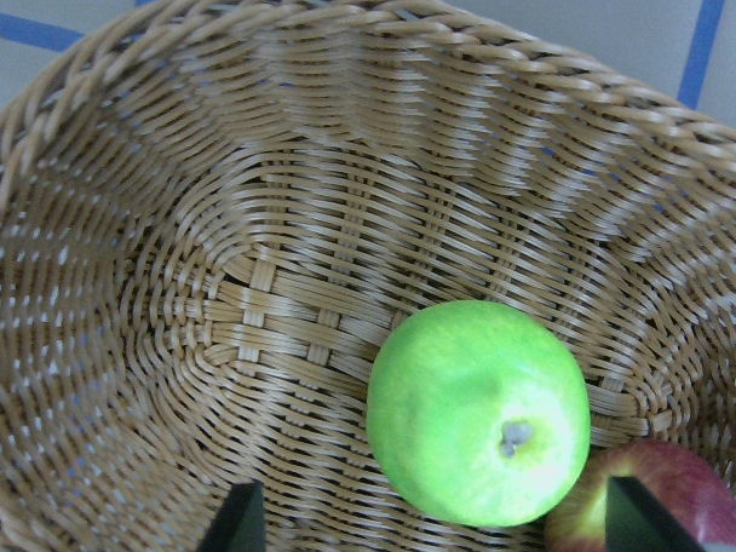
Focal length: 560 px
How far forward along the gripper's axis does the apple at [477, 404] sit relative to the gripper's fingertips?
1: 0.4 inches
2: 0.2 inches
3: 1.8 inches
4: 0.9 inches
4: 0.9 inches
How far do I shift left or right to line up with the apple at [477, 404]?
0.6 inches to the right.
To center the gripper's aim on the apple at [477, 404], which vertical direction in the camera picture?
1: down
2: up
2: up
